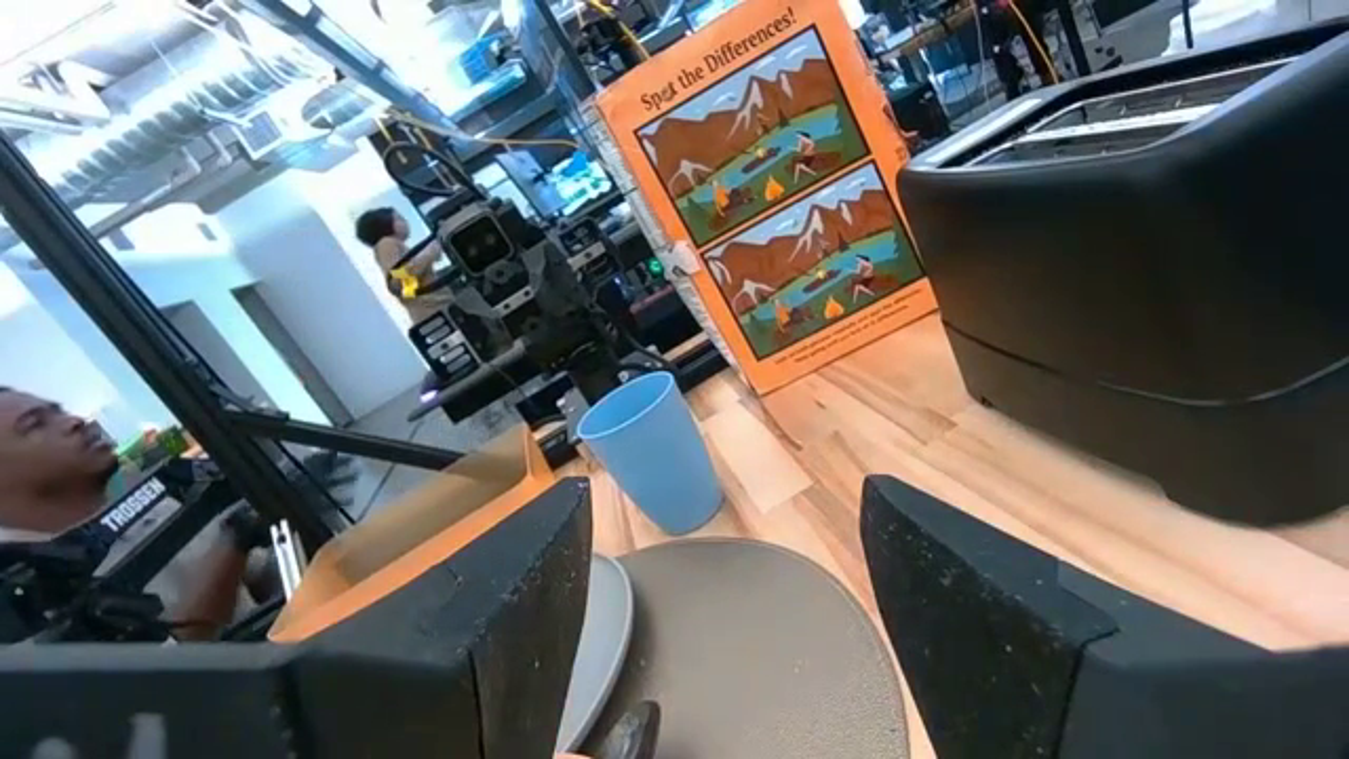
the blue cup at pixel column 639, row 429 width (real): 66 mm
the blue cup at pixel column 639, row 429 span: 119 mm
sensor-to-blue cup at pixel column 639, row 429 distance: 450 mm
